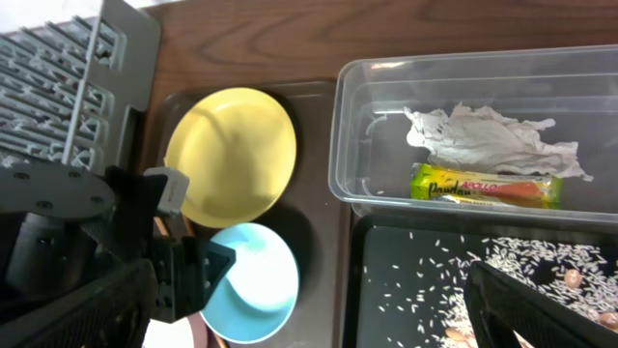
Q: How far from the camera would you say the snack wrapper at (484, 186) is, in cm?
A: 30.5cm.
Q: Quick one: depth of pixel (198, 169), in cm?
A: 42.8cm.
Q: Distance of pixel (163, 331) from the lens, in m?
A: 0.384m.
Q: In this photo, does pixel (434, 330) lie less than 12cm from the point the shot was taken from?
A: Nope.
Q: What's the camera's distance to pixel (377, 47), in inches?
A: 15.9in.
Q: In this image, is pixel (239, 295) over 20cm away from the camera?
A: Yep.
